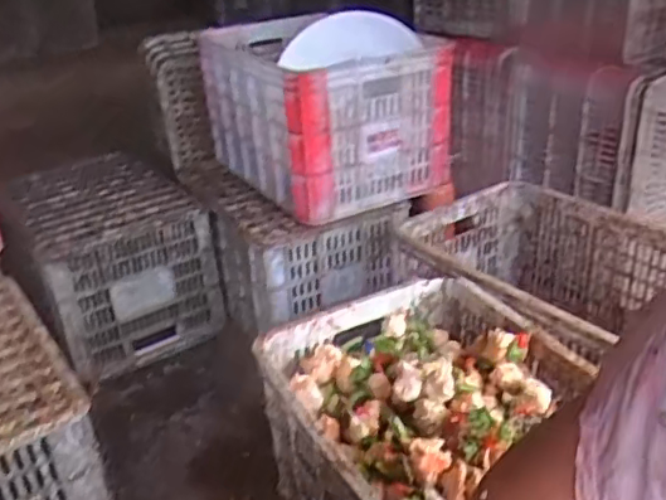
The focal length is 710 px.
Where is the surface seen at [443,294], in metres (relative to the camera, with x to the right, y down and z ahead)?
(0.178, 0.071, 1.128)

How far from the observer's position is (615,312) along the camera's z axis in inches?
53.52

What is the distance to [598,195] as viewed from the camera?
142.3 cm

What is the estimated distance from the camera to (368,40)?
54.57 inches

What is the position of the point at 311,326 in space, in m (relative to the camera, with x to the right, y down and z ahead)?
(-0.032, 0.113, 1.042)

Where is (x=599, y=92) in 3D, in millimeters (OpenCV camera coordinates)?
(527, -311, 1386)

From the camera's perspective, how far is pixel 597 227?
132.0 cm

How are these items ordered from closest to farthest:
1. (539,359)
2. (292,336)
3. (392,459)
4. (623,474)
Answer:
(623,474), (392,459), (539,359), (292,336)

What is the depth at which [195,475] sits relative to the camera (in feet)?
3.786

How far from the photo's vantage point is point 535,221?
1447mm

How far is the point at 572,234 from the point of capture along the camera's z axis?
54.59 inches

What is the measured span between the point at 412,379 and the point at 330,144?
52.2 cm

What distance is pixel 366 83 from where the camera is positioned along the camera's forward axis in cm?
127.4

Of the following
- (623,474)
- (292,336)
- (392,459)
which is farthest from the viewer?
(292,336)

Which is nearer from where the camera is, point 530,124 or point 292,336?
point 292,336

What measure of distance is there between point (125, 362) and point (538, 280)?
34.73 inches

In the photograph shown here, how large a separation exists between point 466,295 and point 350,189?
0.347 m

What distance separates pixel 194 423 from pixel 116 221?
432 mm

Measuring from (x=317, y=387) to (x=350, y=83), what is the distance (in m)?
0.564

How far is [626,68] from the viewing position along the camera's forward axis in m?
1.396

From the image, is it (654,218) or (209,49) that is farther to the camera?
(209,49)

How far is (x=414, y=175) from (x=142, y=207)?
56.1cm

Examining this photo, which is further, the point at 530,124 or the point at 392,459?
the point at 530,124
